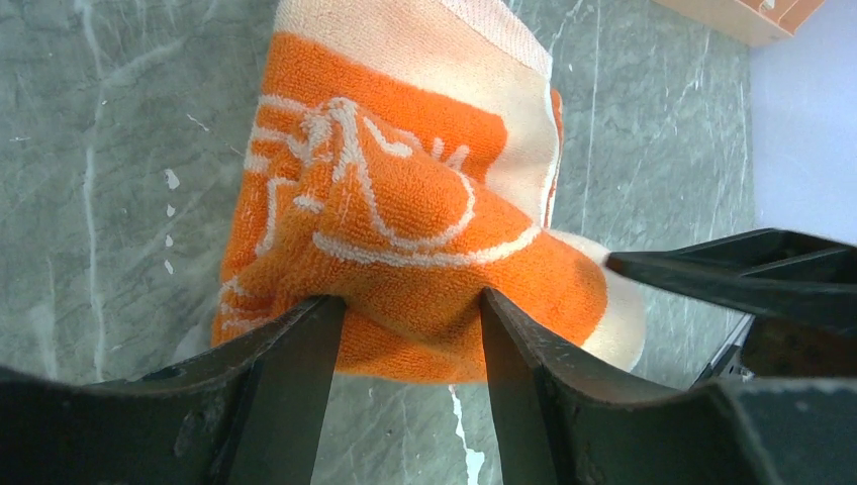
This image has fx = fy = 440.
(1) gripper axis vs the orange-and-peach towel at [404, 202]: inside 0.023 meters? (yes/no)
Solution: no
(2) I need the approach-axis distance from the fingertips to the orange-and-peach towel at [404, 202].
Solution: 0.006 meters
